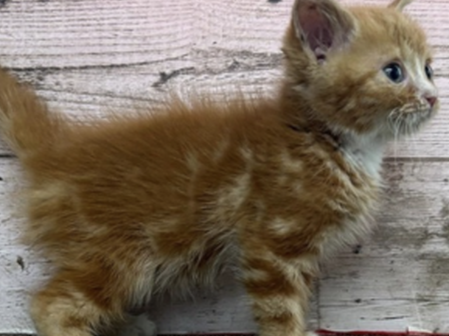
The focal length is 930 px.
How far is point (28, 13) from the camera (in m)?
0.53
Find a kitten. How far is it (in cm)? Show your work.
Location: (210, 179)
Endpoints: (28, 240), (434, 100)
Apparent span = sqrt((434 - 28)^2 + (240 - 100)^2) = 429 px
Real span: about 22.0 cm
Distance = focal length * real span / apparent span = 930 * 22.0 / 429 = 47.7 cm
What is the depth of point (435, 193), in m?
0.53
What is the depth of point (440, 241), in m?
0.53
